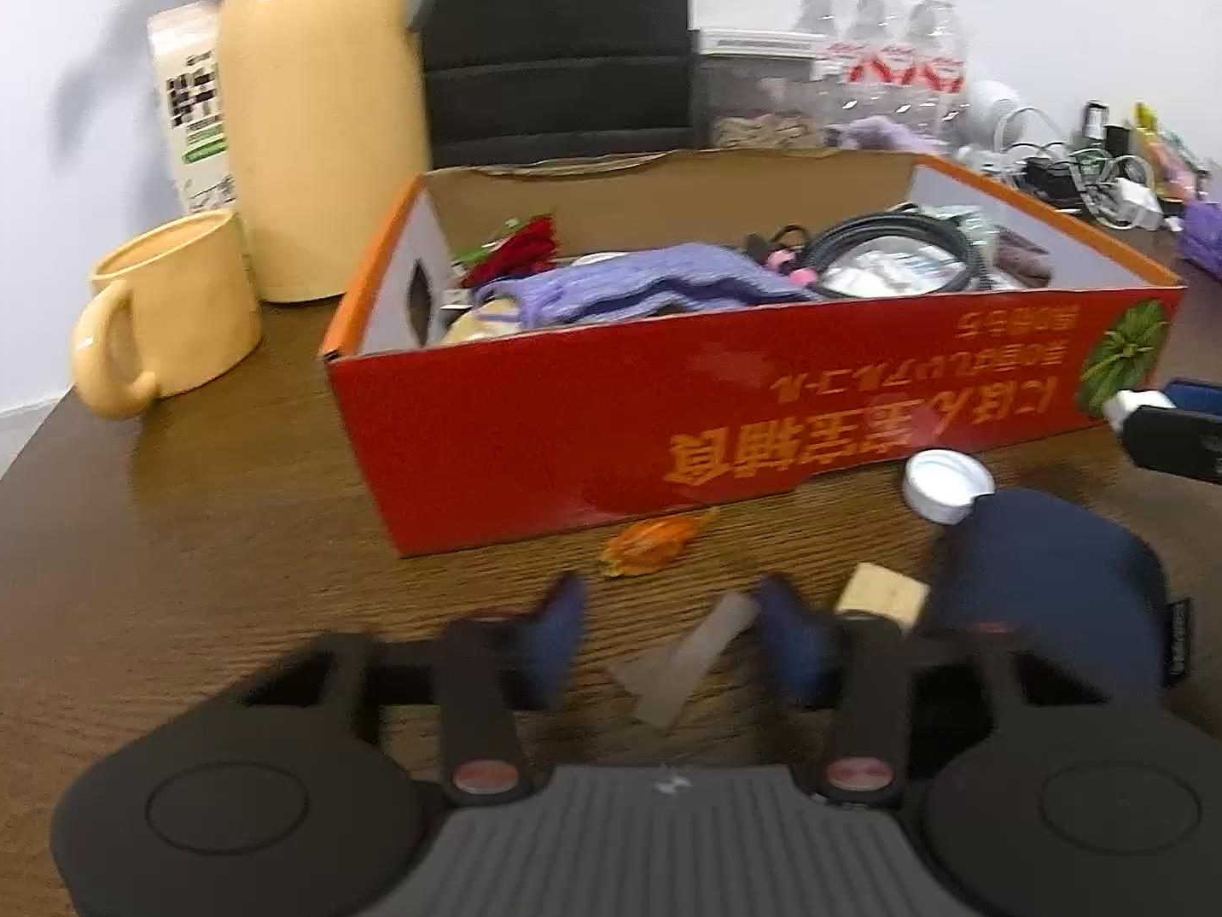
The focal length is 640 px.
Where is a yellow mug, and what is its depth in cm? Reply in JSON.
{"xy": [177, 312], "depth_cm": 24.8}
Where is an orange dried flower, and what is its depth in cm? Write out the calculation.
Location: (650, 543)
Edges: (599, 556), (698, 537)
Span in the image = sqrt((698 - 599)**2 + (556 - 537)**2) = 101 px
Actual span ~ 3.1 cm
Distance = focal length * actual span / span in the image = 640 * 3.1 / 101 = 19.6 cm
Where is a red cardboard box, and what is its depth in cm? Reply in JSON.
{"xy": [765, 419], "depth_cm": 18.6}
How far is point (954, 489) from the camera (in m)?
0.199
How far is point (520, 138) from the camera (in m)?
0.468
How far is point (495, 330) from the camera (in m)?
0.184
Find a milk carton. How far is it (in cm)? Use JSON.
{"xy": [194, 108], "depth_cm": 32.8}
